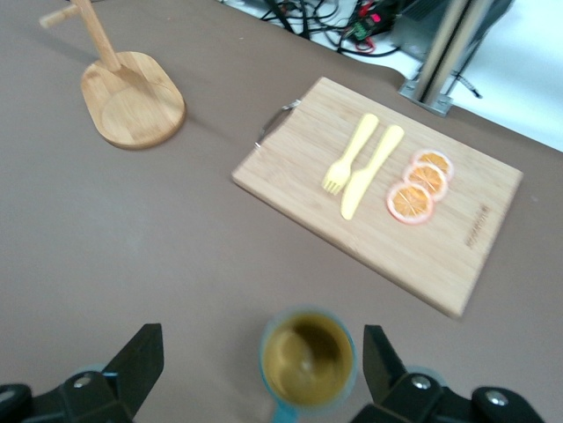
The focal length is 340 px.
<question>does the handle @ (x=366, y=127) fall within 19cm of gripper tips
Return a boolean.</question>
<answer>false</answer>
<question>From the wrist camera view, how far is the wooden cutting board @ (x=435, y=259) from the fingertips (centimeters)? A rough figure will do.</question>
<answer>I'd put it at 31cm.</answer>
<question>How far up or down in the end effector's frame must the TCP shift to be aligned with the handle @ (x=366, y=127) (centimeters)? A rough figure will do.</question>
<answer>Move the gripper 16cm up.</answer>
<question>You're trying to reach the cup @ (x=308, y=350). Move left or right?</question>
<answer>Confirmed: right.</answer>
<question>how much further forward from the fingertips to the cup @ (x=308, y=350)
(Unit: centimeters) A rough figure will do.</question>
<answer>Approx. 14cm.</answer>
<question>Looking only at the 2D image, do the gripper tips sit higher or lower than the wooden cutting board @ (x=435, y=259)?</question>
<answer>The gripper tips are lower in the 2D image.</answer>
